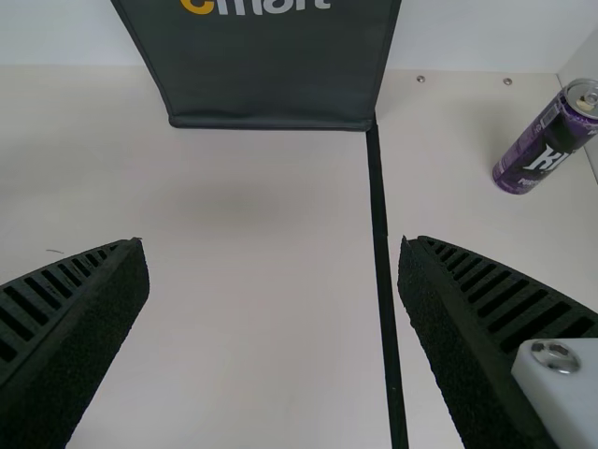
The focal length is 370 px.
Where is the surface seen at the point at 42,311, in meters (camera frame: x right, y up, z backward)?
(-0.056, -0.019, -0.078)

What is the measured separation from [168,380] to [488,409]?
400mm

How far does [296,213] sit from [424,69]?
33.5 cm

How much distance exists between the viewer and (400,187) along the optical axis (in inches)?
19.69

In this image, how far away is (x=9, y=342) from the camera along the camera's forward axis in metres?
0.07

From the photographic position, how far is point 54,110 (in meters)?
0.55

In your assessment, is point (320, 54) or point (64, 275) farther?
point (320, 54)

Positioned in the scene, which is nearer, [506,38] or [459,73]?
[506,38]

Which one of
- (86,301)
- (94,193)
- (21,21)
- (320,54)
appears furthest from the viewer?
(21,21)

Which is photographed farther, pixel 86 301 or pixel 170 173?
pixel 170 173

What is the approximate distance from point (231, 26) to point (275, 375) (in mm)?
383

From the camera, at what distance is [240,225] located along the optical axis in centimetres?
47.4

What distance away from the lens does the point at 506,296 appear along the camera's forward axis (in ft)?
0.27

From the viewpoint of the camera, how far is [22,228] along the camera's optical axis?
46.8cm

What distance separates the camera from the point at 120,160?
51.4 centimetres

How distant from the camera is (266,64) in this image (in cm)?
44.2

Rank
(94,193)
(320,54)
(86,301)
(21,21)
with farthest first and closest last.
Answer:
1. (21,21)
2. (94,193)
3. (320,54)
4. (86,301)

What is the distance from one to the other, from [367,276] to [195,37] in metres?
0.34

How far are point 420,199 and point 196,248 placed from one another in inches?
11.83

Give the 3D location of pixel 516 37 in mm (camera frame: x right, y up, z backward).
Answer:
(321, 276, -539)

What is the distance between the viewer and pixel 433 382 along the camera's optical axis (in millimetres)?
397

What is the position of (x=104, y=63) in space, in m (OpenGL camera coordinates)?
(-0.316, 0.260, -0.587)

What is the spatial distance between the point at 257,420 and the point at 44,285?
13.84 inches
